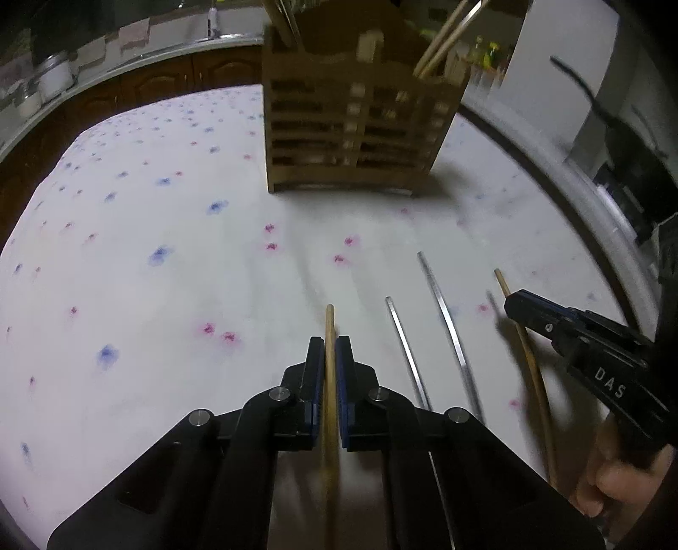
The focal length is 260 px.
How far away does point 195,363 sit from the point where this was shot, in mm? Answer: 124 mm
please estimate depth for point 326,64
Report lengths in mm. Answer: 122 mm
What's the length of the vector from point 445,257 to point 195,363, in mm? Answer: 188 mm
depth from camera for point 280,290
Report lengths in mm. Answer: 157 mm
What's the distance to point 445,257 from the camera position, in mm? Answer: 190 mm
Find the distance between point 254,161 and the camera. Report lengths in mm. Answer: 229 mm
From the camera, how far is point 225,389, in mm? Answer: 120 mm
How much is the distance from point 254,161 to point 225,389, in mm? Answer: 203 mm
